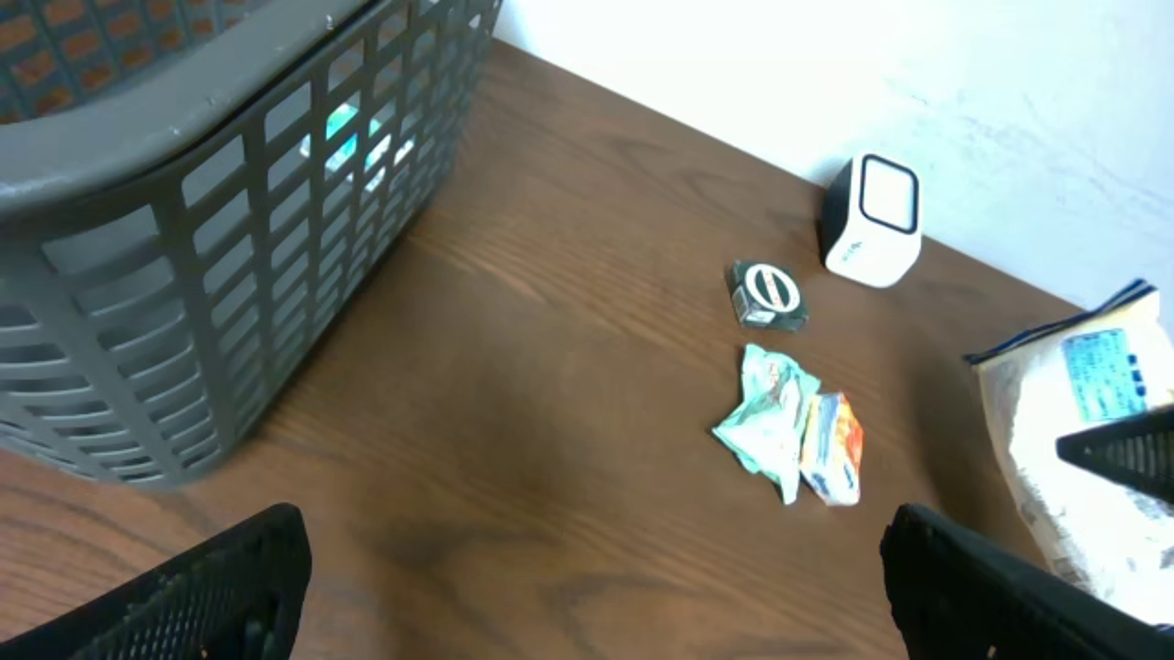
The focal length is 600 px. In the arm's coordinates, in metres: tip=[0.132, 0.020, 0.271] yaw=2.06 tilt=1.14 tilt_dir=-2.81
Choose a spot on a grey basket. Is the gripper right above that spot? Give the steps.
Grey basket: pixel (213, 195)
Where the gripper would land: below the picture
Gap right in the picture ≈ -0.101 m
Gap up in the picture ≈ 0.110 m
Picture right, in the arm's axes = (cos(yaw), sin(yaw)) = (cos(2.06), sin(2.06)) = (-0.470, 0.883)
Picture up, in the arm's axes = (-sin(yaw), cos(yaw)) = (-0.883, -0.470)
Move = gap right · picture right + gap up · picture up = -0.101 · (-0.470, 0.883) + 0.110 · (-0.883, -0.470) = (-0.050, -0.141) m
New position = tip + move = (0.132, 0.020) + (-0.050, -0.141) = (0.082, -0.121) m
Distance to move = √((-0.050)² + (-0.141)²) = 0.150 m
Lined up (within 0.02 m)? 0.150 ≥ 0.02, so no
